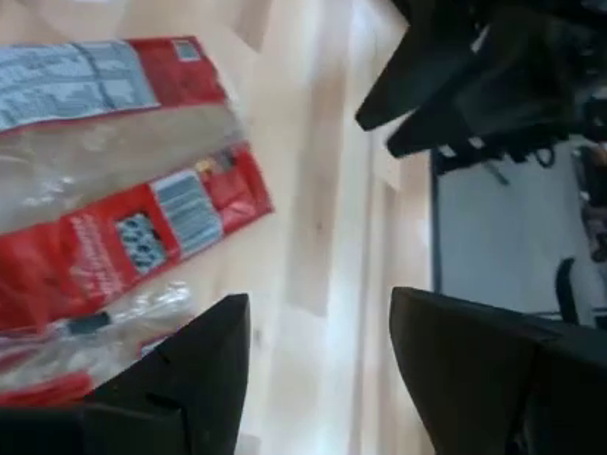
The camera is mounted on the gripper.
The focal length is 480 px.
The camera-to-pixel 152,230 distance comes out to 204 millimetres.
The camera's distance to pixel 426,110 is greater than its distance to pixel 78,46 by 33 millimetres.
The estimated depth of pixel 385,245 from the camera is 397 millimetres.
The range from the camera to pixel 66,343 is 164 millimetres.
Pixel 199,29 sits 280 millimetres from the camera.
